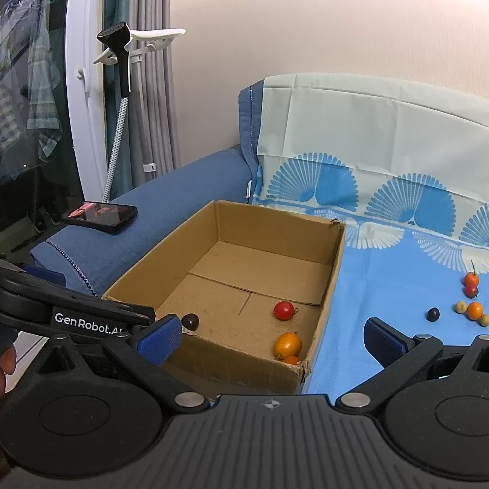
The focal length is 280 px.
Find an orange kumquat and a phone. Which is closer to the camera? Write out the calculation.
Orange kumquat: at (288, 345), depth ~ 36.3 cm
Phone: at (101, 217), depth ~ 42.9 cm
Comparison: 36.3 < 42.9
Answer: orange kumquat
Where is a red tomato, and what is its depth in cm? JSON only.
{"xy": [284, 310], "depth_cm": 43.3}
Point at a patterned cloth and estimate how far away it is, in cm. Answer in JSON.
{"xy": [408, 263], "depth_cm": 61.1}
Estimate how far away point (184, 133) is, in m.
1.098
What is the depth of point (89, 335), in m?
0.102
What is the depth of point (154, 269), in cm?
42.6
